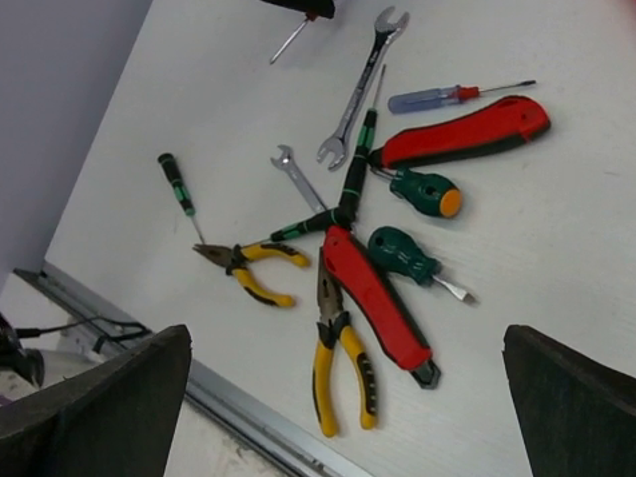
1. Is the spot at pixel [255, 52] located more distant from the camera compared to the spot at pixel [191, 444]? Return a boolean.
true
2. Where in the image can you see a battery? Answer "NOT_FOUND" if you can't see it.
NOT_FOUND
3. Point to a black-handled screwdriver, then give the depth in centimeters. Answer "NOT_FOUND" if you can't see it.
[174, 182], 62.7 centimetres
